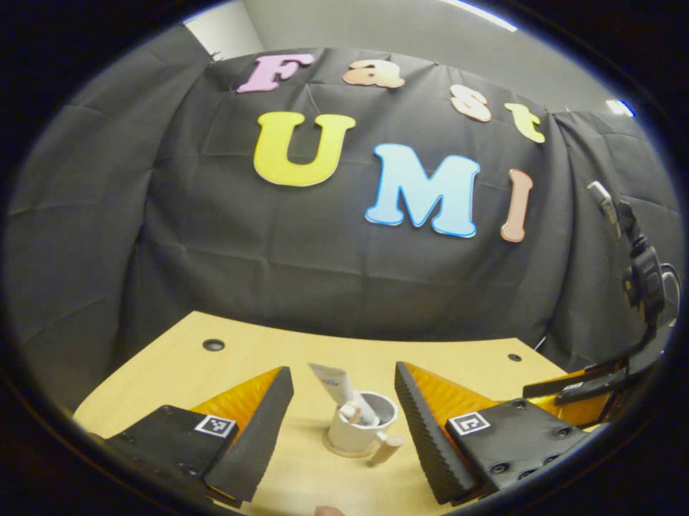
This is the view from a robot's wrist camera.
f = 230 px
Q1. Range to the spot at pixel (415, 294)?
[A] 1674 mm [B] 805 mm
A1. B

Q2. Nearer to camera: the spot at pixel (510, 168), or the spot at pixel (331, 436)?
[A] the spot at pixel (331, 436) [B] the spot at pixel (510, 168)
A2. A

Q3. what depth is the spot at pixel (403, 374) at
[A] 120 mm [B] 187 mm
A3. A

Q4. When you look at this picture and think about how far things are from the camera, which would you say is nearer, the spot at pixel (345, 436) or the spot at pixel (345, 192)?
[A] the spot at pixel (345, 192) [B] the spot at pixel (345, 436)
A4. B

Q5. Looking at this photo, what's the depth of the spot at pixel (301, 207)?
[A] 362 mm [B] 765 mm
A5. B

